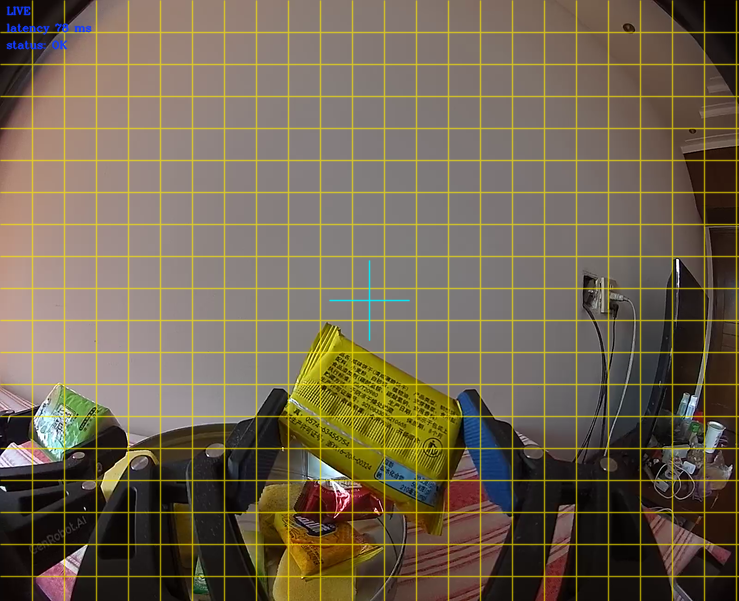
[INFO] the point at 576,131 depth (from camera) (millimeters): 504
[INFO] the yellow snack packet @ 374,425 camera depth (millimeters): 97
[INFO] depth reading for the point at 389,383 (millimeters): 107
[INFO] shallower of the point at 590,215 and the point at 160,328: point at 160,328
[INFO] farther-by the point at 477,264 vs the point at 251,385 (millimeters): 71
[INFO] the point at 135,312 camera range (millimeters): 340
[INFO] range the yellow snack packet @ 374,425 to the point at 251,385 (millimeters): 357
